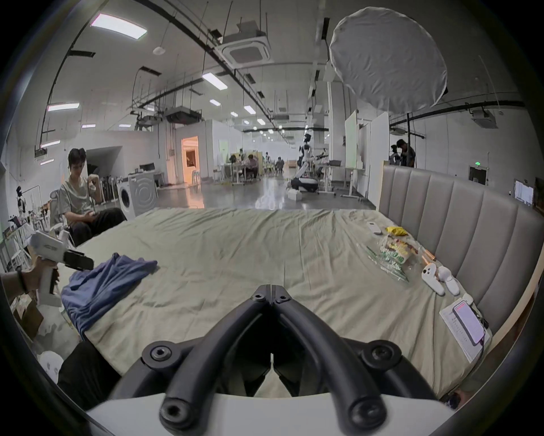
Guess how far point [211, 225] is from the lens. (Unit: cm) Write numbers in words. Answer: eighty-six centimetres
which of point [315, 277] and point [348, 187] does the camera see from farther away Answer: point [348, 187]
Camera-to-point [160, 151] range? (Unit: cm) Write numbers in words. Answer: six hundred four centimetres
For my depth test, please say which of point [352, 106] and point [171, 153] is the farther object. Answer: point [171, 153]
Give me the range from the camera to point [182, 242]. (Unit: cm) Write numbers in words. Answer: sixty-seven centimetres
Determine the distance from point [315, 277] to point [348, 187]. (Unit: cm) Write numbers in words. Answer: five hundred three centimetres
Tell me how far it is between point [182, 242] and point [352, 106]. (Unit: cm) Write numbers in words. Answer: six hundred eighty-one centimetres
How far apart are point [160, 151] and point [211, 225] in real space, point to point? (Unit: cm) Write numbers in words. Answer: seven hundred eighty-seven centimetres
